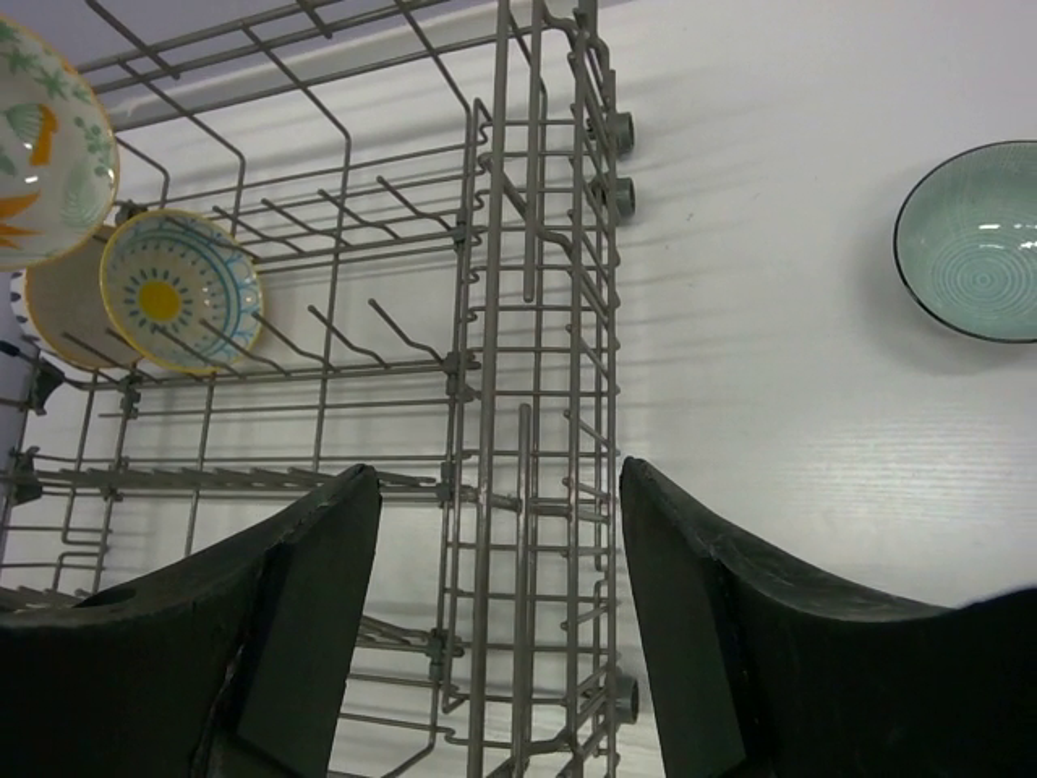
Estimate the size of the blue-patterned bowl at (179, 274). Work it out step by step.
Actual size: about 10.9 cm
Edges: (130, 342), (232, 240)
Size in pixels = sqrt((232 - 130)^2 + (342 - 240)^2) = 144 px
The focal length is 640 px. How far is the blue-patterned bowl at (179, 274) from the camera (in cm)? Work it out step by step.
Depth = focal length * actual size / size in pixels = 640 * 10.9 / 144 = 48.4 cm
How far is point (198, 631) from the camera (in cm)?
6.7
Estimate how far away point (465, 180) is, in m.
0.490
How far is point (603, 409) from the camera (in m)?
0.431
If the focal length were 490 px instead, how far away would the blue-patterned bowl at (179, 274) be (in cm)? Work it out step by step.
Depth = focal length * actual size / size in pixels = 490 * 10.9 / 144 = 37.1 cm
